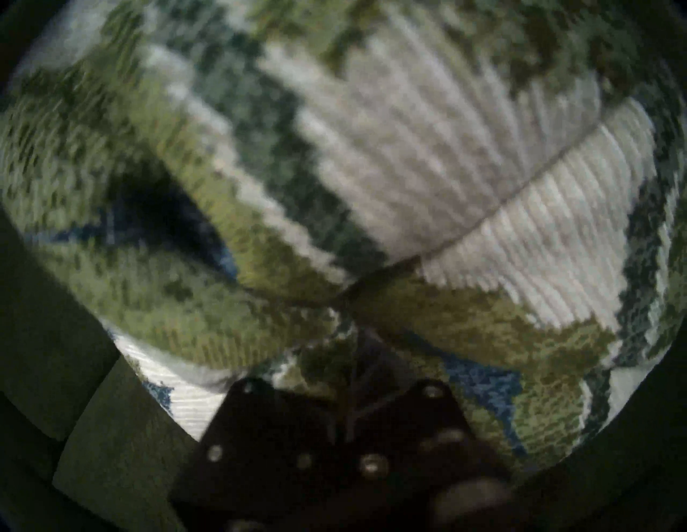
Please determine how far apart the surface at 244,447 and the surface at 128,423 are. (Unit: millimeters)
255 mm
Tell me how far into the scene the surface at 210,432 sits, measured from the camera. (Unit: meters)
0.063 m
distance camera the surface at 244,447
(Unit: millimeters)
58 mm
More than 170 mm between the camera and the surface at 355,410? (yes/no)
No
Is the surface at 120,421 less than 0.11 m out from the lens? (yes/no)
No
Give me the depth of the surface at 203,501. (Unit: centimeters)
4.4 cm
